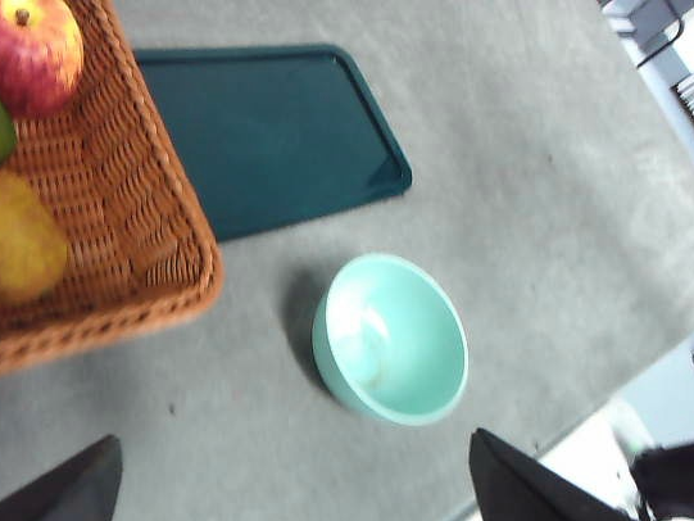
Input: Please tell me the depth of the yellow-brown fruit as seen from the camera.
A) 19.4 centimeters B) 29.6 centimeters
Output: B)
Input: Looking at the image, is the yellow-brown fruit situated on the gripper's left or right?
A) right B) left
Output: B)
